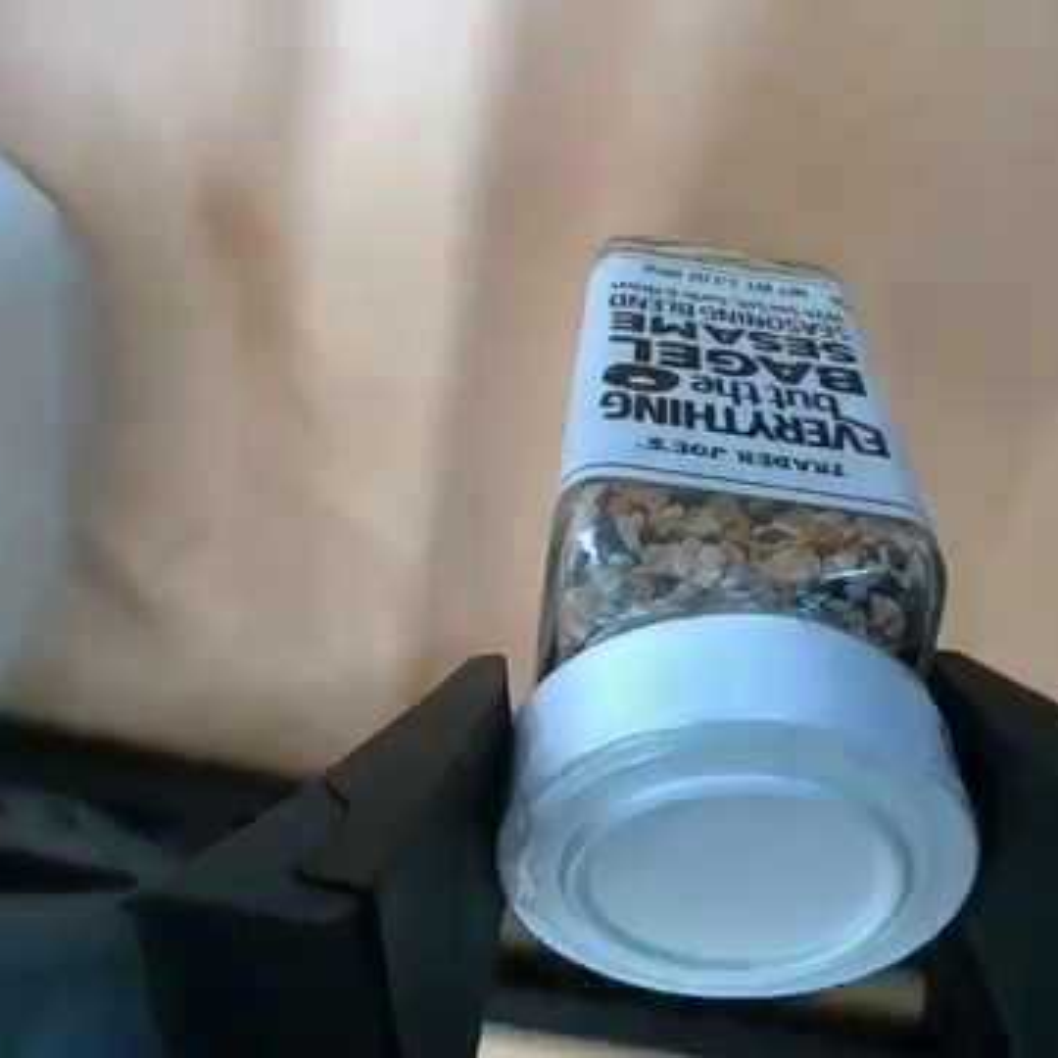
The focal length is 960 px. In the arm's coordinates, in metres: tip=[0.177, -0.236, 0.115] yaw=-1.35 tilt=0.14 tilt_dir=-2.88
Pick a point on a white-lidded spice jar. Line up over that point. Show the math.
White-lidded spice jar: pixel (733, 504)
Spot straight below the gripper: (704, 704)
Gap right in the picture ≈ 0.002 m
Gap up in the picture ≈ 0.027 m
Picture right, in the arm's axes = (cos(yaw), sin(yaw)) = (cos(-1.35), sin(-1.35)) = (0.219, -0.976)
Picture up, in the arm's axes = (-sin(yaw), cos(yaw)) = (0.976, 0.219)
Move = gap right × picture right + gap up × picture up = 0.002 × (0.219, -0.976) + 0.027 × (0.976, 0.219) = (0.027, 0.004) m
Goal = tip + move = (0.177, -0.236) + (0.027, 0.004) = (0.204, -0.232) m
Distance to move = √(0.027² + 0.004²) = 0.027 m
Lined up before the move (within 0.02 m)? 0.027 ≥ 0.02, so no
